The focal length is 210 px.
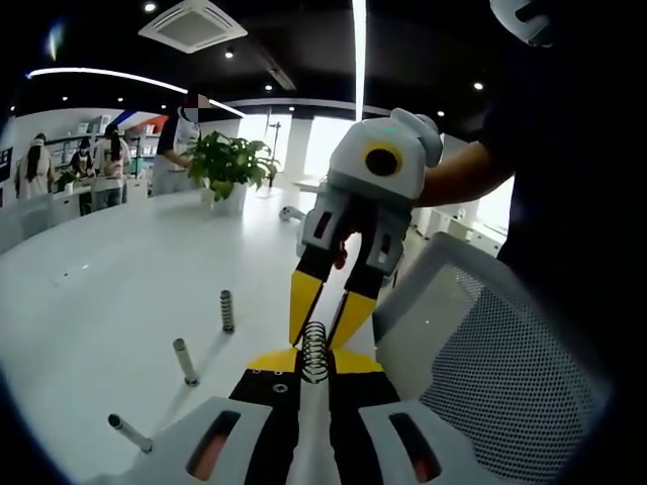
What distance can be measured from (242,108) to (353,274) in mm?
6136

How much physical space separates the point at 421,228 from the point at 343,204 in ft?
15.547

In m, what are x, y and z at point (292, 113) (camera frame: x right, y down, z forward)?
(-0.708, -3.369, 4.453)

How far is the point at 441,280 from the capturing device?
25.4 cm

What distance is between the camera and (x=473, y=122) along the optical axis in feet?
9.719

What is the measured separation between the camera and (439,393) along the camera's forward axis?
0.160m

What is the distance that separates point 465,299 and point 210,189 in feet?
2.826

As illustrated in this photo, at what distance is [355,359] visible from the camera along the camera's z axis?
0.093 metres

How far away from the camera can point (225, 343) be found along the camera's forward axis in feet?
0.716

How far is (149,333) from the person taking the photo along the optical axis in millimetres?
187

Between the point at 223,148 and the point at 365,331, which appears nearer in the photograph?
the point at 365,331

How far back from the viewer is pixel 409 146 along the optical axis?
12.5 cm

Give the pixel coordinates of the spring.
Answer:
(314, 352)

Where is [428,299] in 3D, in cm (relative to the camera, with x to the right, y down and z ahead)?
(14.5, 6.7, 26.2)

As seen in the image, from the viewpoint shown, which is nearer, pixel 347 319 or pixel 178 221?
pixel 347 319

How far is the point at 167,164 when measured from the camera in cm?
109.4

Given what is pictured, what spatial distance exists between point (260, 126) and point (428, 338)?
19.073ft

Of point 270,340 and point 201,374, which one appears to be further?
point 270,340
